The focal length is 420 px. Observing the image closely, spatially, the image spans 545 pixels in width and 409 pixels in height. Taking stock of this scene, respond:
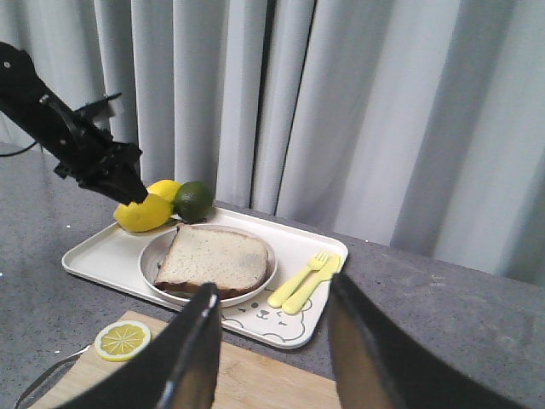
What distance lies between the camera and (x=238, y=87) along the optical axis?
71.8 cm

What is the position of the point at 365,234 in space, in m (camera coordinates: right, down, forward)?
(0.179, 0.075, 0.786)

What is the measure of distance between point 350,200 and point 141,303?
0.43m

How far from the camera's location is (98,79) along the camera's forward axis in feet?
2.87

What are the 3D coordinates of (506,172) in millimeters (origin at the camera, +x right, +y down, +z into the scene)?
(363, -34, 650)

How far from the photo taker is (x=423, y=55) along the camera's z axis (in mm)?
621

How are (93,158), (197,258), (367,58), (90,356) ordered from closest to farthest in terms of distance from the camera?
(90,356) < (93,158) < (197,258) < (367,58)

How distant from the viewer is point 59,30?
2.681 feet

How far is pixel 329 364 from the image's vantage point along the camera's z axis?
1.583ft

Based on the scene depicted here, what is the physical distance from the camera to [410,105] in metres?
0.66

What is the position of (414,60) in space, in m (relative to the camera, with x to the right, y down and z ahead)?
(0.216, -0.201, 0.632)

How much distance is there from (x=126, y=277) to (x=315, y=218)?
1.244 feet

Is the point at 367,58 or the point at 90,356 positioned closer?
the point at 90,356

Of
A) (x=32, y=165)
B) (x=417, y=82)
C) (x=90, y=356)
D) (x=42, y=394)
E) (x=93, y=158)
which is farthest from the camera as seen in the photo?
(x=32, y=165)

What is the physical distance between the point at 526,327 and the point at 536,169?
0.736ft

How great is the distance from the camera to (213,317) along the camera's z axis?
0.304 ft

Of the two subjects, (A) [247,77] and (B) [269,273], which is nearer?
(B) [269,273]

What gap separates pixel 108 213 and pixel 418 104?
0.55 metres

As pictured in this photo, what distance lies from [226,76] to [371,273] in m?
0.41

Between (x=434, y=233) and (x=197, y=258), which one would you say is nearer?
(x=197, y=258)

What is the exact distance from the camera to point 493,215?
26.78 inches

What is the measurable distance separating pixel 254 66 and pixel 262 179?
0.20 m

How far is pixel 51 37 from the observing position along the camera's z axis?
0.83 meters
